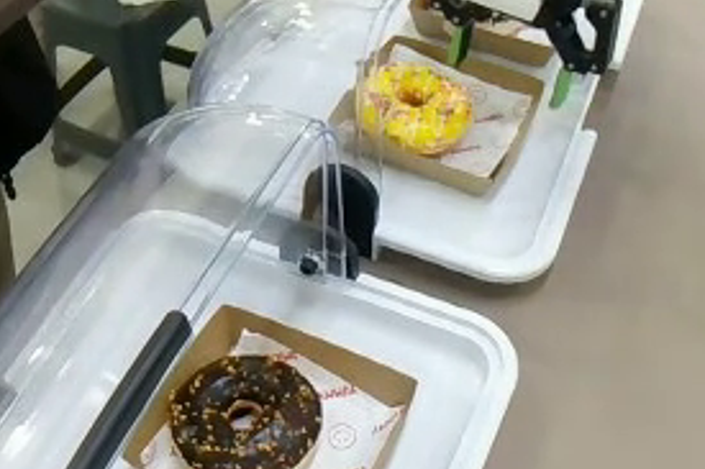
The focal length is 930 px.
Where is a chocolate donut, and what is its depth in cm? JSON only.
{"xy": [247, 419], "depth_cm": 56.5}
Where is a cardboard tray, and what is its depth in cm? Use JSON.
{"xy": [378, 380], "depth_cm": 59.4}
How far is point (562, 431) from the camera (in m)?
0.603
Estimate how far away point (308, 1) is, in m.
0.576
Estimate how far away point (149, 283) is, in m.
0.433
